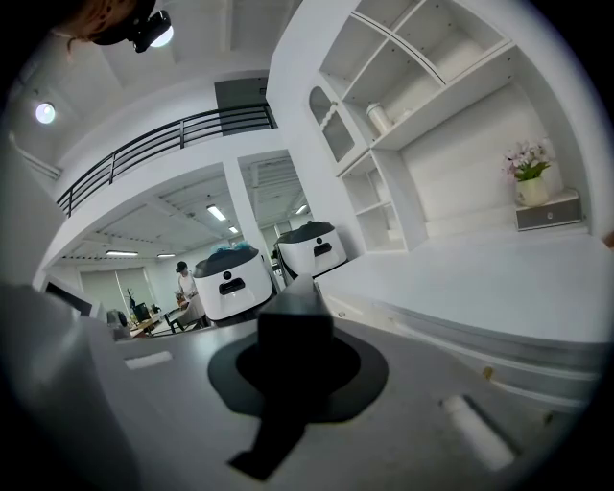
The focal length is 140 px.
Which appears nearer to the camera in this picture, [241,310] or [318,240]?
[241,310]

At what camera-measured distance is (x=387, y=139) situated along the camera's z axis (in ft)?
1.63

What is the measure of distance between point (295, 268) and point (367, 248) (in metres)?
0.59

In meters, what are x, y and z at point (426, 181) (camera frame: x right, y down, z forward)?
(0.615, -0.316, 0.574)

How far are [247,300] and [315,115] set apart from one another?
1.27m

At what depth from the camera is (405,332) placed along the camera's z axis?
26.9cm

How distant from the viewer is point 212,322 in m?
0.79

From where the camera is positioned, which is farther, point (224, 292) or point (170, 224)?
point (170, 224)

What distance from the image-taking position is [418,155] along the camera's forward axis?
0.55 m

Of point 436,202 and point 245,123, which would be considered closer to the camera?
point 436,202

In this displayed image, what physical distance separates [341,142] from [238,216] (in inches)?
58.04

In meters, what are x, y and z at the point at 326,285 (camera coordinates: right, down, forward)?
(0.094, 0.179, 0.611)

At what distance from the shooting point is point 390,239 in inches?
34.62

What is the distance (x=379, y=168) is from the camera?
0.56 metres

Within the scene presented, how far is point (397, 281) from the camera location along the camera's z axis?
1.289 feet

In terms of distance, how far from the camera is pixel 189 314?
125.4cm

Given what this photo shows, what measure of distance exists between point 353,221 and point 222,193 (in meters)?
2.95
